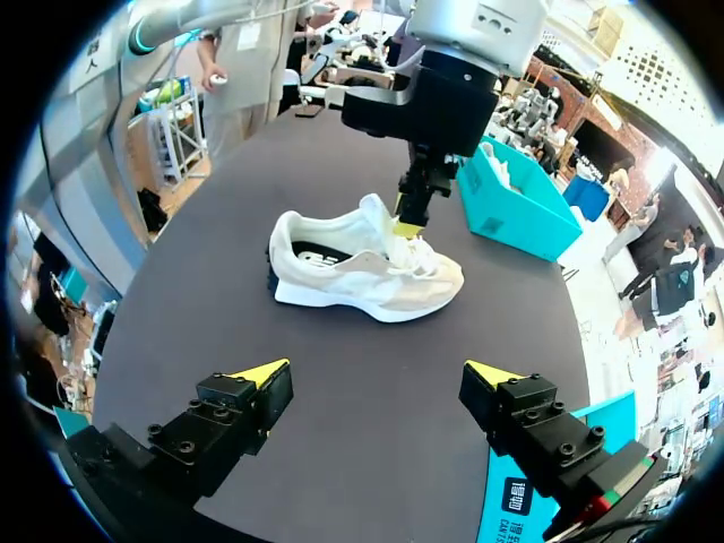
[request] Determine whether the shoe near column 362, row 273 or pixel column 556, row 167 is closer to the camera. Reply in plain English.
[reply] Comparing the shoe near column 362, row 273 and pixel column 556, row 167, the smaller distance from the camera belongs to the shoe near column 362, row 273.
[request] How far off is the shoe near column 362, row 273 from pixel column 528, row 239? Use centimeters. Reply in plain English.
[reply] The vector from pixel column 528, row 239 to the shoe near column 362, row 273 has a length of 45.7 cm.
[request] Which has the larger distance to the camera, pixel column 277, row 208 or pixel column 369, row 282? Reply in plain English.
[reply] As for pixel column 277, row 208 and pixel column 369, row 282, the farther away is pixel column 277, row 208.
